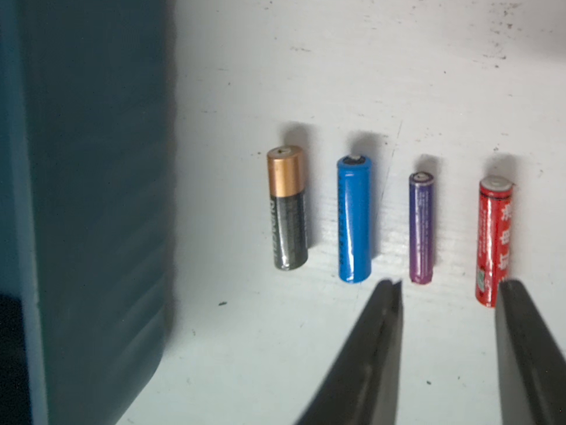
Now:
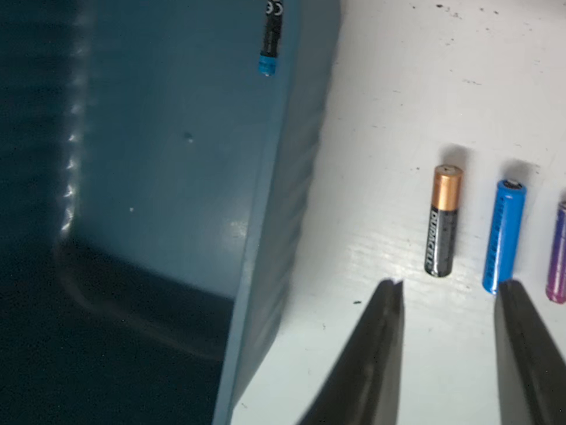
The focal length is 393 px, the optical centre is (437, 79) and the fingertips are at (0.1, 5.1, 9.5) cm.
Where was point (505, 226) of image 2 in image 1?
[350, 207]
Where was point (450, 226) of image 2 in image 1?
[291, 213]
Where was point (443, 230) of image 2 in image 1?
[283, 218]
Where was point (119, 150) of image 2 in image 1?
out of view
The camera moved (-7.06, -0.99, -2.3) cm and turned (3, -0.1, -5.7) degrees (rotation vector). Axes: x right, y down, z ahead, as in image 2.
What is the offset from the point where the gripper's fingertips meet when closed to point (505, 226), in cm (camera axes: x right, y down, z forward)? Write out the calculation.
Same point in image 1: (350, 207)
Lens distortion: small
Without the rotation = (350, 207) rotated by (-3, 0.1, 5.7) degrees = (336, 221)
Shift in x = 336 − 505 = -169 px
Pixels from centre = 336 − 437 = -101 px
Depth = (focal length × move right − pixels from centre × move ahead) / shift = (393 × (-7.06) − (-101) × (-2.3)) / (-169) = (-2774.58 − 232.3) / (-169) = -3006.88 / (-169) = 17.8 cm
Right of the camera ≈ 3.0 cm
Down from the camera ≈ 6.2 cm
From the fingertips = (right, down, depth) − fingertips = (3.0, 6.2, 17.8) − (0.1, 5.1, 9.5) = (2.9, 1.1, 8.3) cm
Is that point where the fingertips would close? no
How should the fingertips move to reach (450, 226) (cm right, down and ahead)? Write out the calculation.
Same point in image 1: (291, 213)
Lens distortion: small
Without the rotation = (291, 213) rotated by (-3, 0.1, 5.7) degrees = (275, 221)
Shift in x = 275 − 450 = -175 px
Pixels from centre = 275 − 437 = -162 px
Depth = (focal length × move right − pixels from centre × move ahead) / shift = (393 × (-7.06) − (-162) × (-2.3)) / (-175) = (-2774.58 − 372.6) / (-175) = -3147.18 / (-175) = 18.0 cm
Right of the camera ≈ 0.6 cm
Down from the camera ≈ 6.2 cm
From the fingertips = (right, down, depth) − fingertips = (0.6, 6.2, 18.0) − (0.1, 5.1, 9.5) = (0.5, 1.1, 8.5) cm
Is that point where the fingertips would close? no
